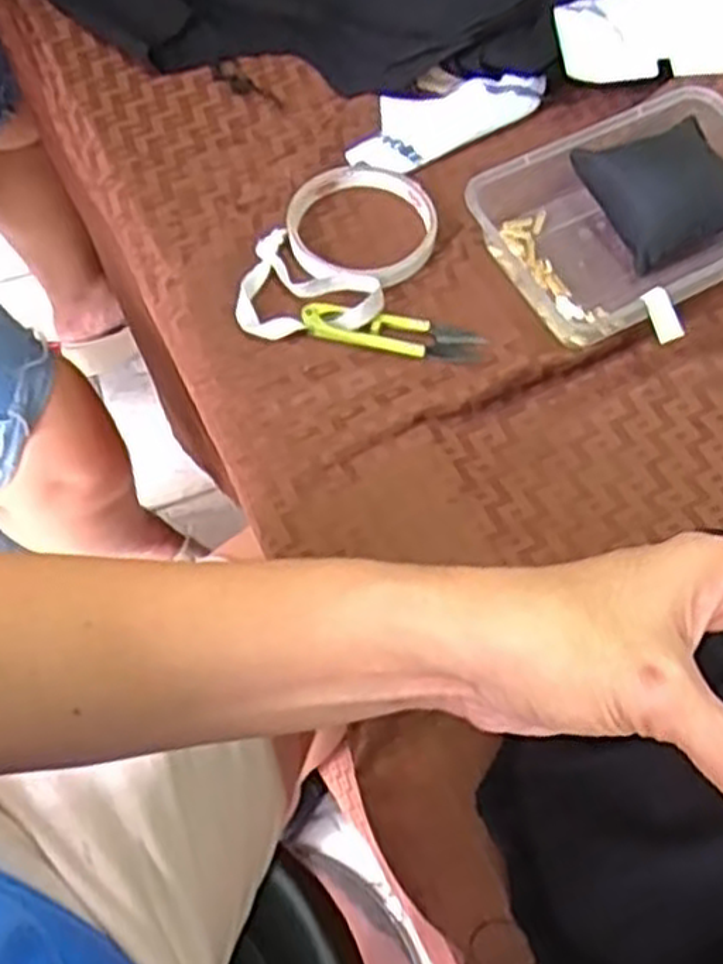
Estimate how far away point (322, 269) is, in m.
0.525
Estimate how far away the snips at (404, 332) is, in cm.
51.6
